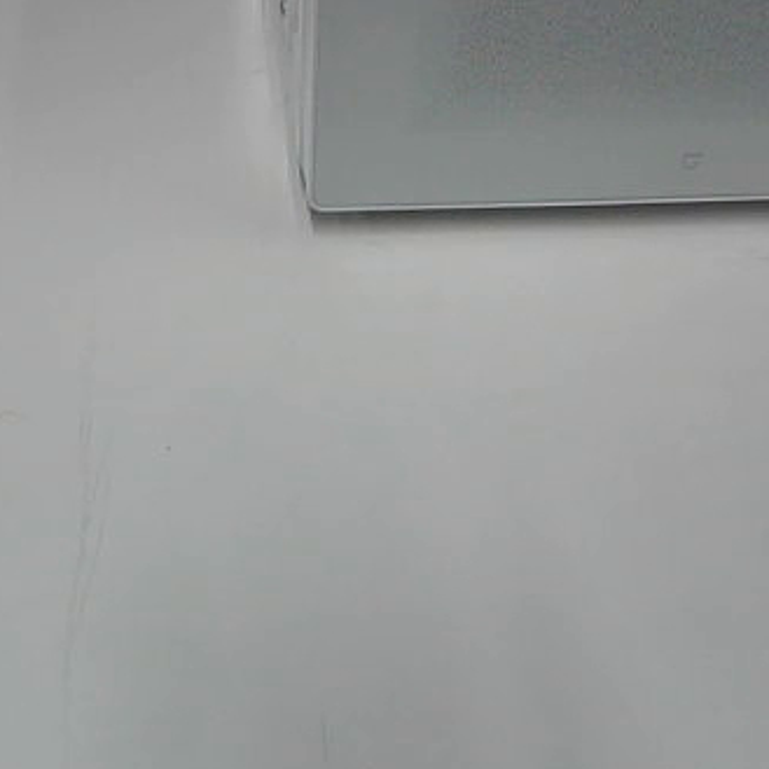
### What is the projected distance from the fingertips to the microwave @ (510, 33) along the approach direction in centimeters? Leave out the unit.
37.5

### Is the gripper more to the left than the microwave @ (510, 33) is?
yes

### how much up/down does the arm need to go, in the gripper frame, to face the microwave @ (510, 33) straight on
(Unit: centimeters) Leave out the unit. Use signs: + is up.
3.6

